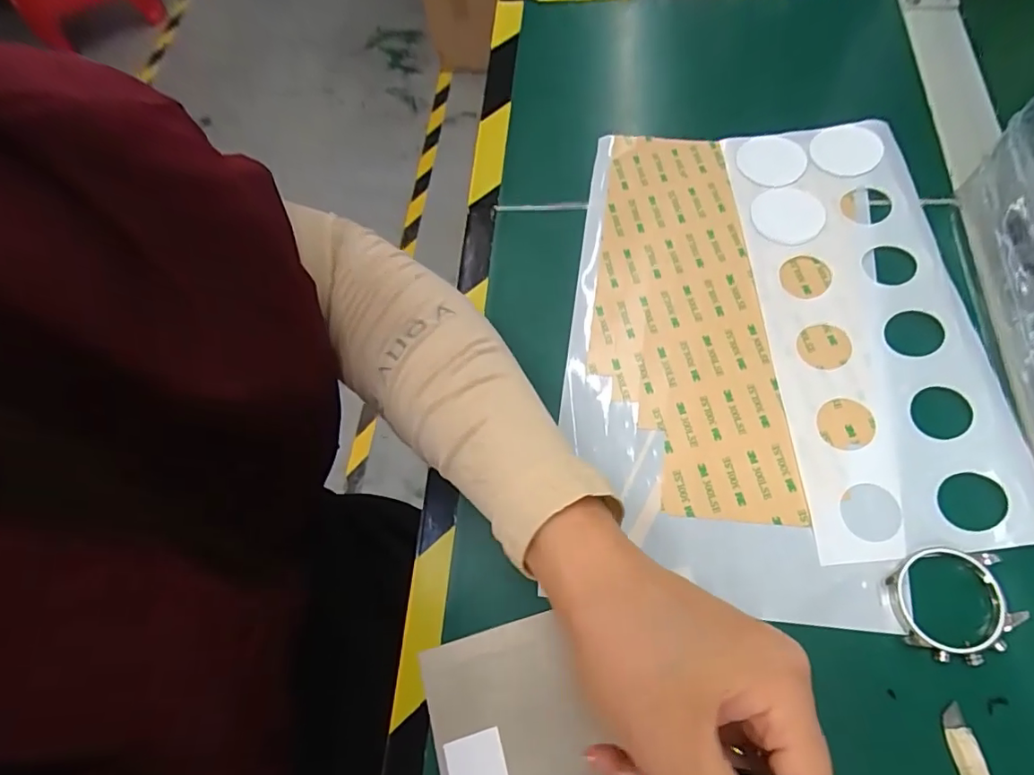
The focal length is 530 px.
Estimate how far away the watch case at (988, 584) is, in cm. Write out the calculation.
Edges: (918, 550), (999, 653)
Real span ~ 5.8 cm
Span in the image = sqrt((999 - 918)**2 + (653 - 550)**2) = 131 px
Distance = focal length * real span / span in the image = 530 * 5.8 / 131 = 23.5 cm
